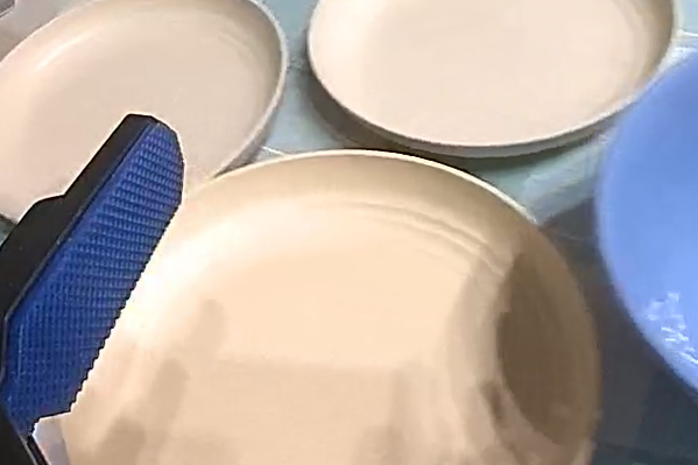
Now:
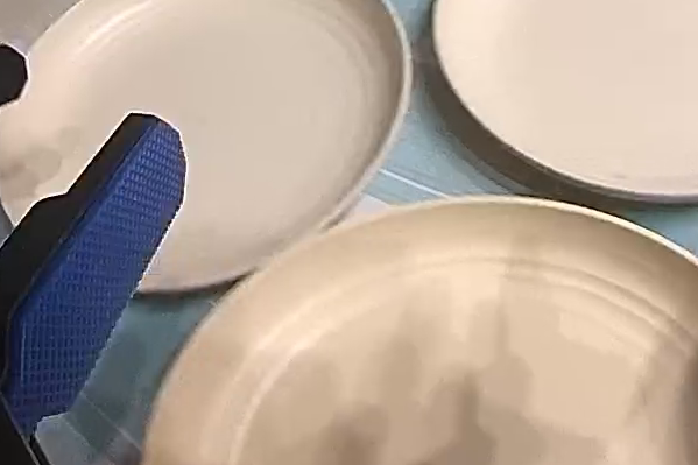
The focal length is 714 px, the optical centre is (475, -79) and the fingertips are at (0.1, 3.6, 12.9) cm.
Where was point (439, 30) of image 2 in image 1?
[312, 42]
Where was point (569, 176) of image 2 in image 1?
[414, 139]
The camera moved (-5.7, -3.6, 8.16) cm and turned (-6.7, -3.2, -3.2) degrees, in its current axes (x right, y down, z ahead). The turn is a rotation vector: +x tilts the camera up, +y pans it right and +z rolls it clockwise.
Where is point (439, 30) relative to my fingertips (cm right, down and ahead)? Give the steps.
Match in image 1: (312, 42)
Lens distortion: small
Without the rotation = (312, 42) rotated by (6.7, 3.2, 3.2) degrees = (351, -51)
Shift in x = 351 - 439 = -88 px
Pixels from centre = 351 - 475 = -124 px
Depth = (focal length · move right - pixels from centre · move ahead) / shift = (714 · (-5.7) - (-124) · 8.16) / (-88) = (-4069.8 - (-1011.84)) / (-88) = -3057.96 / (-88) = 34.7 cm
Right of the camera = (x - centre x) · depth / focal length = (439 - 475) · 34.7 / 714 = -1.7 cm
Down from the camera = (y - centre y) · depth / focal length = (30 - (-79)) · 34.7 / 714 = 5.3 cm
Offset = (right, down, depth) - fingertips = (-1.7, 5.3, 34.7) - (0.1, 3.6, 12.9) = (-1.8, 1.7, 21.8) cm
Between the fingers? no
